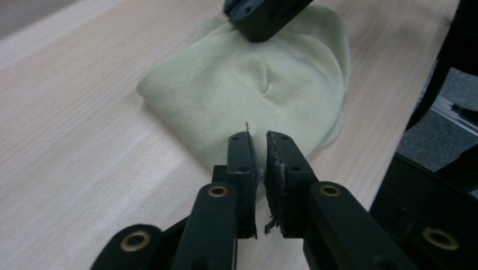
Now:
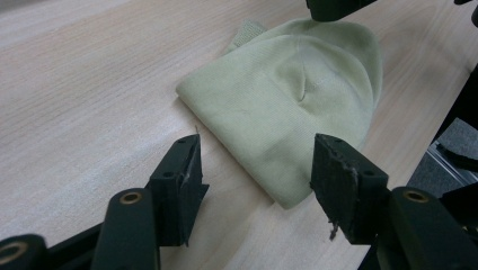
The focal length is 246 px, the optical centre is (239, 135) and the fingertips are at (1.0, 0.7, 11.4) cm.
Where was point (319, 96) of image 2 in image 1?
[282, 85]
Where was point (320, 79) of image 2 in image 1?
[281, 67]
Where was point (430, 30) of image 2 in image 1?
out of view
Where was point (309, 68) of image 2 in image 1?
[269, 57]
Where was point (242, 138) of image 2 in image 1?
[202, 139]
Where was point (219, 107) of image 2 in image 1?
[178, 105]
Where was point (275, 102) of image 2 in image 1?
[236, 97]
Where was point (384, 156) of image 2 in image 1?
[368, 124]
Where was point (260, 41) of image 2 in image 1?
[219, 34]
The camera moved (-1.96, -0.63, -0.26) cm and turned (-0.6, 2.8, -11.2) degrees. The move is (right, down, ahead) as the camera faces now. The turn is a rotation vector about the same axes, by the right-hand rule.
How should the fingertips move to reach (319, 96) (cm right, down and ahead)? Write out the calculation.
Match in image 1: (282, 85)
Lens distortion: small
Corrected for the turn = (282, 85) rotated by (0.6, -2.8, 11.2) degrees = (279, 91)
Shift in x = 279 - 319 = -40 px
Pixels from centre = 279 - 239 = 40 px
Depth = (focal length * move right - pixels from centre * move ahead) / shift = (246 * (-1.96) - 40 * (-0.26)) / (-40) = (-482.16 - (-10.4)) / (-40) = -471.76 / (-40) = 11.8 cm
Right of the camera = (x - centre x) * depth / focal length = (319 - 239) * 11.8 / 246 = 3.8 cm
Down from the camera = (y - centre y) * depth / focal length = (96 - 135) * 11.8 / 246 = -1.9 cm
From the fingertips = (right, down, depth) - fingertips = (3.8, -1.9, 11.8) - (1.0, 0.7, 11.4) = (2.8, -2.6, 0.4) cm
Between the fingers? no
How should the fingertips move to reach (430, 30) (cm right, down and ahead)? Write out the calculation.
Match in image 1: out of view, so can't triangulate
Depth by eye: about 22.6 cm
Right of the camera: about 17.8 cm
Down from the camera: about -9.7 cm
From the fingertips = (right, down, depth) - fingertips = (17.8, -9.7, 22.6) - (1.0, 0.7, 11.4) = (16.8, -10.4, 11.2) cm
Between the fingers? no
